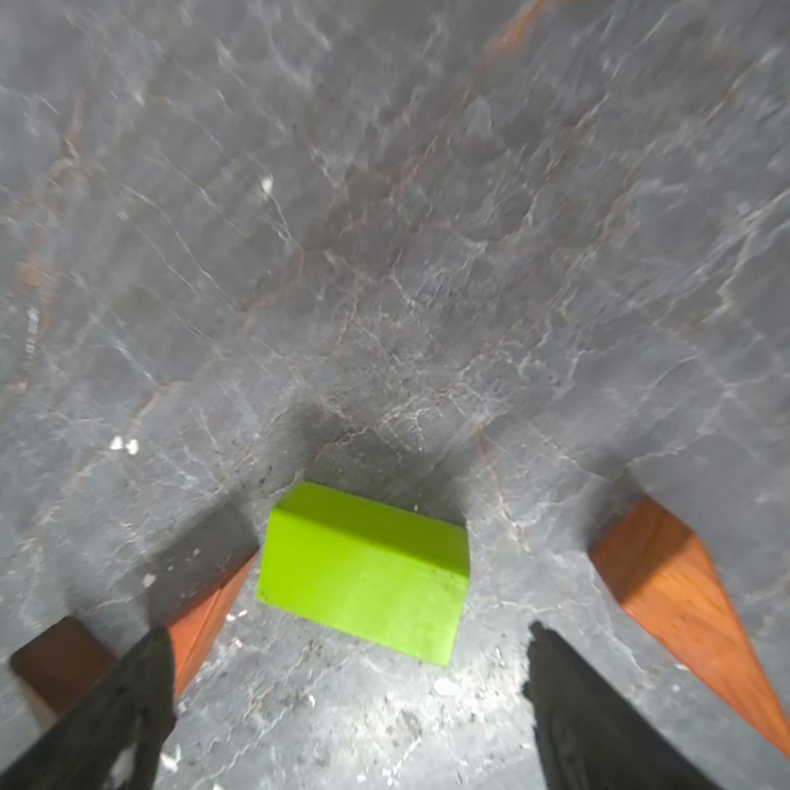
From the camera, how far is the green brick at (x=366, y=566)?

0.129m.

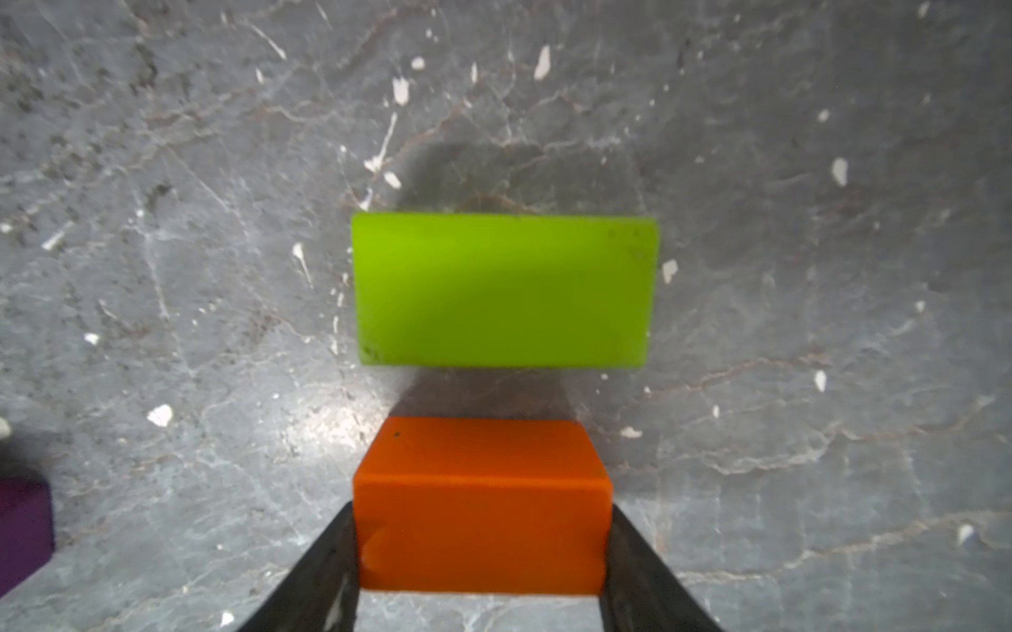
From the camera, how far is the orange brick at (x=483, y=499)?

0.083m.

